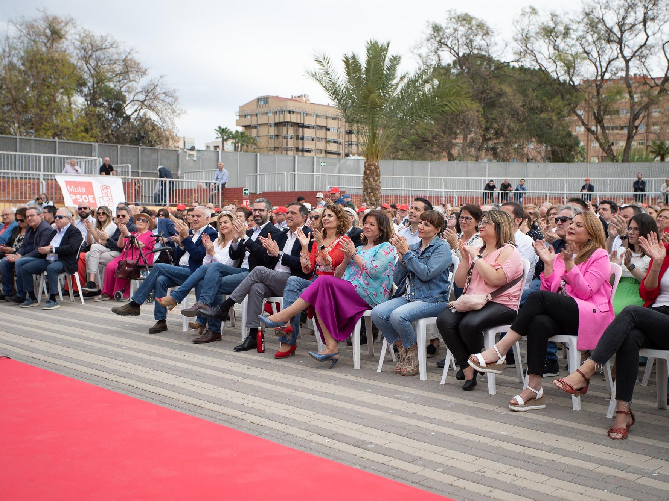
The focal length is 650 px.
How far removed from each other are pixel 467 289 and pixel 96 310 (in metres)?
6.54

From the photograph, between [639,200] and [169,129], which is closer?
[639,200]

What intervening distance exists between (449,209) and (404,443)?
9660mm

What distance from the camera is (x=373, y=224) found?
6.88 m

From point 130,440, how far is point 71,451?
1.24 ft

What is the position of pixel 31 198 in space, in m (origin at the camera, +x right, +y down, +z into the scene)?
(-8.25, -1.42, 17.72)

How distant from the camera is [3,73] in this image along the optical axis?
112 ft

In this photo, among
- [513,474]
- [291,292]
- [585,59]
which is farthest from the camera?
[585,59]

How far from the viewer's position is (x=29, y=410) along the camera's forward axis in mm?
5054

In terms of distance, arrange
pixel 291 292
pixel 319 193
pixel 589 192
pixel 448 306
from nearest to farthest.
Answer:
pixel 448 306, pixel 291 292, pixel 319 193, pixel 589 192

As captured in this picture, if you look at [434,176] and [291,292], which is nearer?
[291,292]

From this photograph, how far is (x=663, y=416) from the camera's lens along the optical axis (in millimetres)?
4945

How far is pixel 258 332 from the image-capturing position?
7.22m

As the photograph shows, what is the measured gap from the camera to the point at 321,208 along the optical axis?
931cm

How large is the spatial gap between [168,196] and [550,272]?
53.3 feet

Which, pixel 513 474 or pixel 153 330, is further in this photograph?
pixel 153 330

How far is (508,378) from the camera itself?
20.2 ft

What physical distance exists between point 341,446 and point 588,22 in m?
41.6

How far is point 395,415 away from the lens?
4.99 m

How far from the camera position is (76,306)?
1056 centimetres

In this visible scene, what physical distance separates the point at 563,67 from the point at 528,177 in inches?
584

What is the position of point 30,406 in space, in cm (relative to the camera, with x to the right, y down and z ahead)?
(-240, 124, 515)

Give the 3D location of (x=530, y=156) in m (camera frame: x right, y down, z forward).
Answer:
(13.78, -6.61, 45.73)
